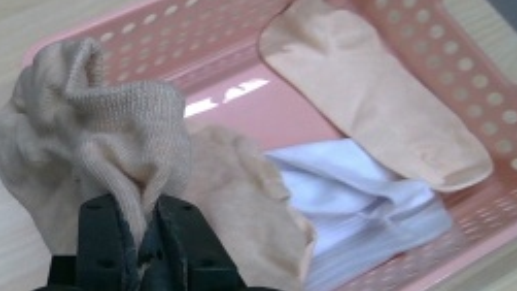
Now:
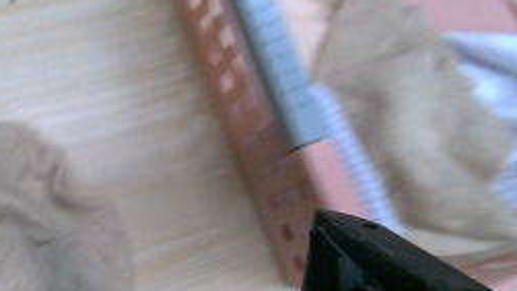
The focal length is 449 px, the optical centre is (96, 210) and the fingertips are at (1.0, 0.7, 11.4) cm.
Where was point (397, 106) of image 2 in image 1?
[223, 227]
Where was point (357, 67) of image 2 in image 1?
[199, 195]
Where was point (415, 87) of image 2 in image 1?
[235, 210]
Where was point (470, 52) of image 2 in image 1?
[290, 163]
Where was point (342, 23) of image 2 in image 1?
[191, 160]
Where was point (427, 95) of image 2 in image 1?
[244, 215]
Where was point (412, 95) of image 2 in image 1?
[234, 217]
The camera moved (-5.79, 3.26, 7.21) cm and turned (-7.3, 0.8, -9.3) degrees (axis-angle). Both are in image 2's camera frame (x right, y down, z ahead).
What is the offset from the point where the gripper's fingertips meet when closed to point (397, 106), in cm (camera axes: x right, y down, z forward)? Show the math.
In image 1: (223, 227)
Lens distortion: small
Corrected for the turn = (223, 227) rotated by (7.3, -0.8, 9.3) degrees = (217, 190)
Disparity in x = 217 - 397 = -180 px
Pixels from centre = 217 - 96 = 121 px
Depth = (focal length · move right - pixels from centre · move ahead) / disparity = (449 · (-5.79) - 121 · 7.21) / (-180) = (-2599.71 - 872.41) / (-180) = -3472.12 / (-180) = 19.3 cm
Right of the camera ≈ 13.1 cm
Down from the camera ≈ -4.5 cm
From the fingertips = (right, down, depth) - fingertips = (13.1, -4.5, 19.3) - (1.0, 0.7, 11.4) = (12.1, -5.2, 7.9) cm
If I closed now, would that point be between the fingertips? no
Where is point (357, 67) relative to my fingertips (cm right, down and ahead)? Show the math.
In image 1: (199, 195)
Lens distortion: small
Corrected for the turn = (199, 195) rotated by (7.3, -0.8, 9.3) degrees = (199, 154)
Disparity in x = 199 - 357 = -158 px
Pixels from centre = 199 - 96 = 103 px
Depth = (focal length · move right - pixels from centre · move ahead) / disparity = (449 · (-5.79) - 103 · 7.21) / (-158) = (-2599.71 - 742.63) / (-158) = -3342.34 / (-158) = 21.2 cm
Right of the camera ≈ 12.5 cm
Down from the camera ≈ -6.8 cm
From the fingertips = (right, down, depth) - fingertips = (12.5, -6.8, 21.2) - (1.0, 0.7, 11.4) = (11.5, -7.5, 9.8) cm
If I closed now, would that point be between the fingertips? no
